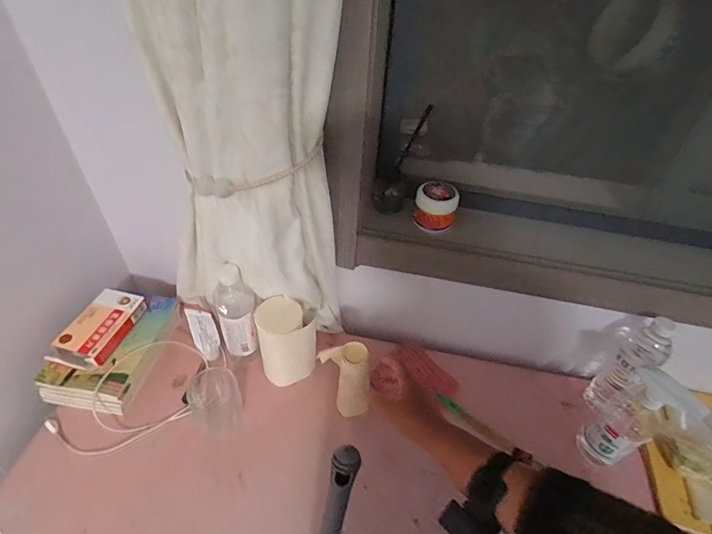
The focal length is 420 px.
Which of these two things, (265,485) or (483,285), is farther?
(483,285)

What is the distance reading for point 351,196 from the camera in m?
0.632

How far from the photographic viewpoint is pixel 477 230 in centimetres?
76.5

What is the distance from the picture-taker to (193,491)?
621 mm

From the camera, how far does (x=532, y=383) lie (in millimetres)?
790

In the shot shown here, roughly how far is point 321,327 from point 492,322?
1.050ft

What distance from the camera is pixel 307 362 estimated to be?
732mm

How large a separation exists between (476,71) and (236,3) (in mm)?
1409

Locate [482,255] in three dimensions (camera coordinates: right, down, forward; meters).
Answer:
(0.205, -0.019, 0.673)

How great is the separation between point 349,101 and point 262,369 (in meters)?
0.492

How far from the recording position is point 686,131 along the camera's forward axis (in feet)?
2.135

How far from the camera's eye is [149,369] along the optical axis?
2.488ft

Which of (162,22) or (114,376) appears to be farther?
(114,376)

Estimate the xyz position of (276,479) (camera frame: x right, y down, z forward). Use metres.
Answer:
(-0.120, 0.325, 0.644)

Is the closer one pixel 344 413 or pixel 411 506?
pixel 411 506

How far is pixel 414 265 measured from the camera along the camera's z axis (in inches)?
28.09

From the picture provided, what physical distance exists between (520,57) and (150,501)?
146.1 cm

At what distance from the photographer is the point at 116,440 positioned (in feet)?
2.189

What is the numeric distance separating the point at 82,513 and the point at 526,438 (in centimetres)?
68.3

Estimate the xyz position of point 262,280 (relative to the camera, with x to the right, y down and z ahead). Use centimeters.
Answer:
(-15.0, 2.2, 67.7)

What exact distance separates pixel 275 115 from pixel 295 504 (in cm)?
54.2
